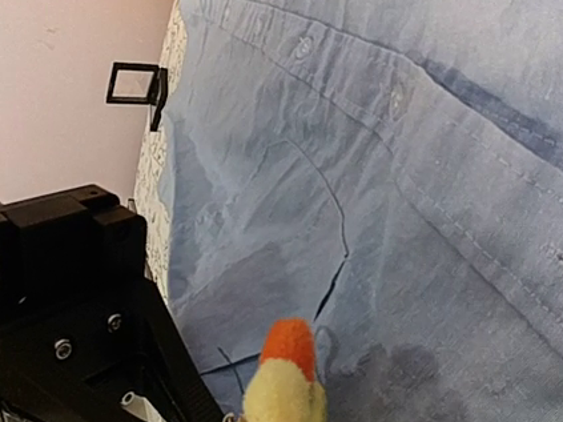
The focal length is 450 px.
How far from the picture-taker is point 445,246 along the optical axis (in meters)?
0.120

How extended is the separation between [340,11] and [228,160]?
0.463ft

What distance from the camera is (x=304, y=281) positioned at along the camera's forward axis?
185mm

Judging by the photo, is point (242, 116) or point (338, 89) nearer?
point (338, 89)

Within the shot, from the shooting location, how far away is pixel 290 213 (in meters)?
0.208

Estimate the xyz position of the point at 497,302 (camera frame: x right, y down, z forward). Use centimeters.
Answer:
(5.3, 2.2, 10.1)

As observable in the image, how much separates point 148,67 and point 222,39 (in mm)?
314

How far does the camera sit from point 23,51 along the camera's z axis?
2.234 ft

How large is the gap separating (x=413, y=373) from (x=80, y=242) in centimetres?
11.4

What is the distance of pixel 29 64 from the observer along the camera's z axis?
0.695 meters

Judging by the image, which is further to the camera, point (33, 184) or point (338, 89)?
point (33, 184)

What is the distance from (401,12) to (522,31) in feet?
0.188

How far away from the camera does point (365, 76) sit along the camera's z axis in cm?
16.5

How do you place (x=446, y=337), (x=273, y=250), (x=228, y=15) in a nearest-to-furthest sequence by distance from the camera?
(x=446, y=337), (x=273, y=250), (x=228, y=15)

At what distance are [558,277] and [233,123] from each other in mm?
245

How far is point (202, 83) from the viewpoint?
15.45 inches

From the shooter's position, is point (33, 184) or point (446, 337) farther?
point (33, 184)

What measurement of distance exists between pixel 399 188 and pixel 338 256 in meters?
0.039

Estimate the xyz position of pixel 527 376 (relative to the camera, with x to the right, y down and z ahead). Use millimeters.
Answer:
(57, 37, 89)

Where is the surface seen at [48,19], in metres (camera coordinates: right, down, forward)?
(-0.407, -0.341, 0.681)

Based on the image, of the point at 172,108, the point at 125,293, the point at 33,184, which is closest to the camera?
the point at 125,293

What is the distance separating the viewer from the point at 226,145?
31.1cm

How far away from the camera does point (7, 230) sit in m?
0.120
